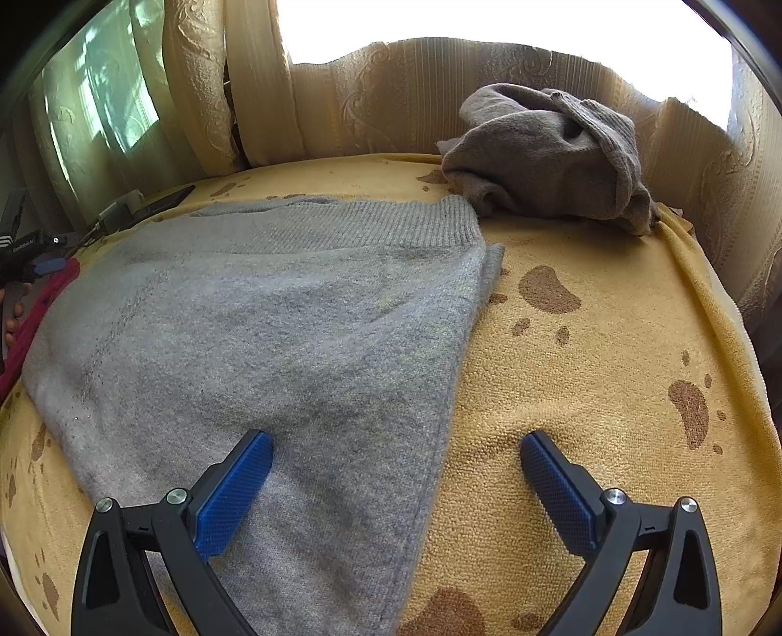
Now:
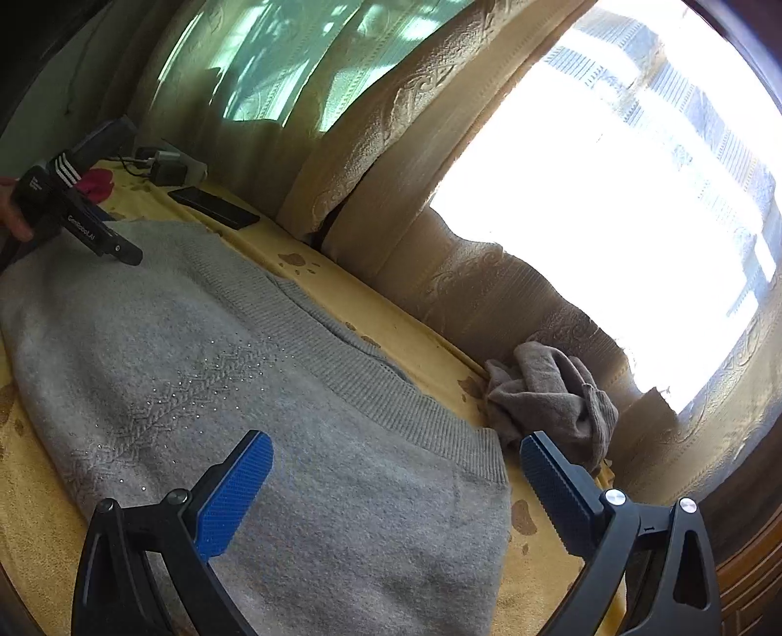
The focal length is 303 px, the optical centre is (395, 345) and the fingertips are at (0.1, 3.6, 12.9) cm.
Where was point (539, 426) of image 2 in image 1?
[506, 159]
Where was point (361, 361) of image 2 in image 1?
[273, 214]
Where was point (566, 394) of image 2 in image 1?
[527, 111]
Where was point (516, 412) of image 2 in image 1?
[473, 161]
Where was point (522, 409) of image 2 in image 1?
[476, 152]
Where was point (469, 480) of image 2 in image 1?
[412, 257]
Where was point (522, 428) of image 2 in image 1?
[492, 176]
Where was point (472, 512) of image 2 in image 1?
[408, 292]
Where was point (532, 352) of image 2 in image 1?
[468, 100]
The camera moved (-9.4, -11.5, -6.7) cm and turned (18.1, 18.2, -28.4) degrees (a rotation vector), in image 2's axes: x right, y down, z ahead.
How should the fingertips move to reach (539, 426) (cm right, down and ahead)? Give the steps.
In image 1: (506, 159)
Lens distortion: too large to triangulate
Depth by eye ≈ 29.1 cm
Right of the camera ≈ 15.4 cm
Down from the camera ≈ 8.8 cm
From the fingertips = (right, down, depth) - fingertips = (15.4, 8.8, 29.1) - (0.1, 3.6, 12.9) = (15.3, 5.2, 16.2) cm
Is that point where the fingertips would close? no
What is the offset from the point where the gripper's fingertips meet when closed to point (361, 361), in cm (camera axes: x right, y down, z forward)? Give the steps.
In image 1: (273, 214)
Lens distortion: noticeable, but triangulation still works here
Without the rotation = (273, 214) rotated by (-18.1, -18.2, 28.4) degrees = (231, 237)
Shift in x = 231 - 361 = -130 px
Pixels from centre = 231 - 395 = -164 px
Depth = (focal length × move right - pixels from centre × move ahead) / shift = (303 × (-9.4) - (-164) × (-6.7)) / (-130) = (-2848.2 - 1098.8) / (-130) = -3947 / (-130) = 30.4 cm
Right of the camera = (x - centre x) × depth / focal length = (361 - 395) × 30.4 / 303 = -3.4 cm
Down from the camera = (y - centre y) × depth / focal length = (361 - 345) × 30.4 / 303 = 1.6 cm
From the fingertips = (right, down, depth) - fingertips = (-3.4, 1.6, 30.4) - (0.1, 3.6, 12.9) = (-3.5, -2.0, 17.5) cm
Is that point where the fingertips would close? no
